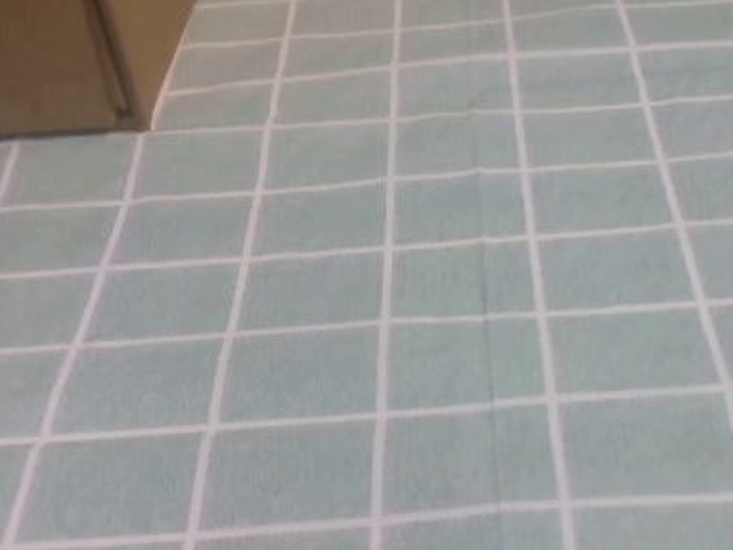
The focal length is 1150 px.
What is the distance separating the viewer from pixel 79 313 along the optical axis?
1.221ft

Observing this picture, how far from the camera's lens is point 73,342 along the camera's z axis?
36.1 cm

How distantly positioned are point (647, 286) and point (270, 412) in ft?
0.394

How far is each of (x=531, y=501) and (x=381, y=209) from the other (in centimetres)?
14.2

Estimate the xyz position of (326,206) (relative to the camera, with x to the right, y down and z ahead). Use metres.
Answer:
(-0.014, -0.024, 0.404)

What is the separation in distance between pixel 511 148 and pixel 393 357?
0.118 metres

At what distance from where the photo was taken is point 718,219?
371mm

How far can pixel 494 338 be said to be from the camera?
0.337 metres

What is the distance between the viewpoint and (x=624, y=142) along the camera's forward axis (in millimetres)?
414

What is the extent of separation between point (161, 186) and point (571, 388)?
0.597 ft

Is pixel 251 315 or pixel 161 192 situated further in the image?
pixel 161 192

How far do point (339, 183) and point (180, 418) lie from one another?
123mm

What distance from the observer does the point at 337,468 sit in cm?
30.3

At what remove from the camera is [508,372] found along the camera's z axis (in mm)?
325

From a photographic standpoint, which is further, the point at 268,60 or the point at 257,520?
the point at 268,60

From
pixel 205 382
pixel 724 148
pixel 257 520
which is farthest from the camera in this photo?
pixel 724 148

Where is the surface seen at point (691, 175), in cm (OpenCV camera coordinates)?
(11.1, -3.4, 39.3)

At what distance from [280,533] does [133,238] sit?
0.149 meters

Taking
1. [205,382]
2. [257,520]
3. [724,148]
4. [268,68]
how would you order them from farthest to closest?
1. [268,68]
2. [724,148]
3. [205,382]
4. [257,520]

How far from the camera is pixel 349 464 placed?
11.95 inches

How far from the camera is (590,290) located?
13.77 inches

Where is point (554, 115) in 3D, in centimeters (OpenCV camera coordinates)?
(7.0, -6.0, 43.6)

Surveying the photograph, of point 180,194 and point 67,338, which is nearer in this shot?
point 67,338
